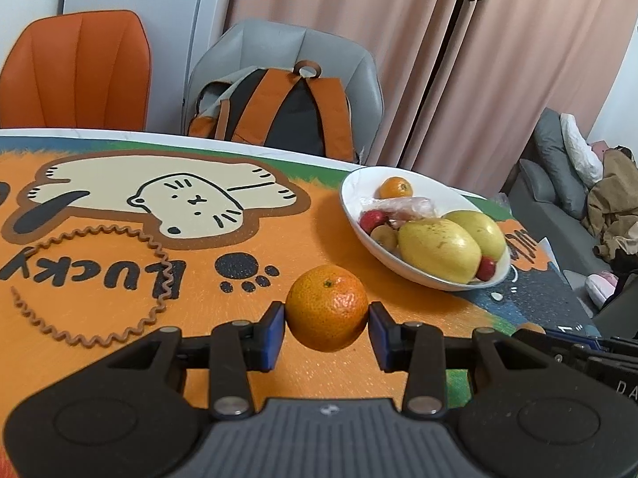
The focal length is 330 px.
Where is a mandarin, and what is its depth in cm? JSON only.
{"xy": [327, 306], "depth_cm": 13.3}
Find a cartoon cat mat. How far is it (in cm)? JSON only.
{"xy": [110, 254], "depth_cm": 23.2}
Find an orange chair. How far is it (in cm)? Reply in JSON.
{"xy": [75, 68], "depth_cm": 63.4}
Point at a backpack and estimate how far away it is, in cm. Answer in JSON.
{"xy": [287, 113], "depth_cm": 65.8}
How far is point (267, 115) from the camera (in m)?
0.64
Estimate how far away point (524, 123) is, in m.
1.67
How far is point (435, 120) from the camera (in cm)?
156.8
